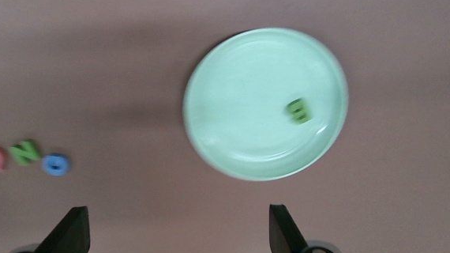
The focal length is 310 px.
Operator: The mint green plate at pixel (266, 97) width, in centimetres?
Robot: 20.5 cm
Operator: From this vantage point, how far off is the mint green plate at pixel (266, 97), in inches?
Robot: The mint green plate at pixel (266, 97) sits about 15.6 in away.
